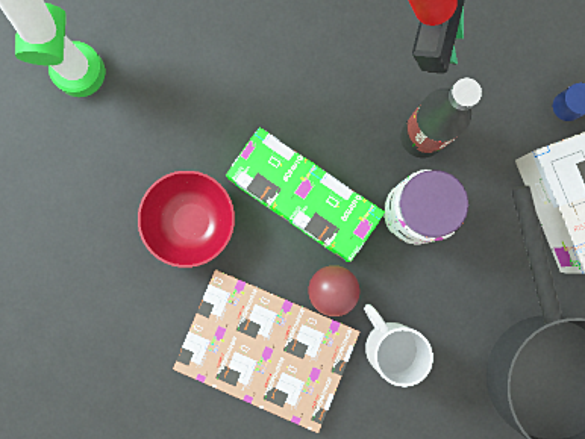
> For the log: distance between the ball near (334, 291) and the mug near (397, 351)?
Roughly 13.6 cm in a straight line.
> Looking at this photo, what's the depth of the mug near (397, 351)?
About 91.4 cm from the camera.
> How far apart are the bowl near (185, 218) and the surface at (358, 138) in real space, point to point?
26.3 cm
> how far away is the surface at (346, 245) from the camera in this shot
The surface at (346, 245) sits about 86.3 cm away.
> Between the pot near (566, 370) and the surface at (206, 302), what's the distance?
Around 48.4 cm, point to point.
> Given 200 cm, is the bowl near (185, 218) nearer the camera than that?
yes
> Length of the straight line joining the surface at (346, 245) and the surface at (311, 209)?
Just about 6.4 cm.
> Not the pixel distance, the real one: how far is the surface at (331, 300) from the surface at (417, 164)?
23.1 cm
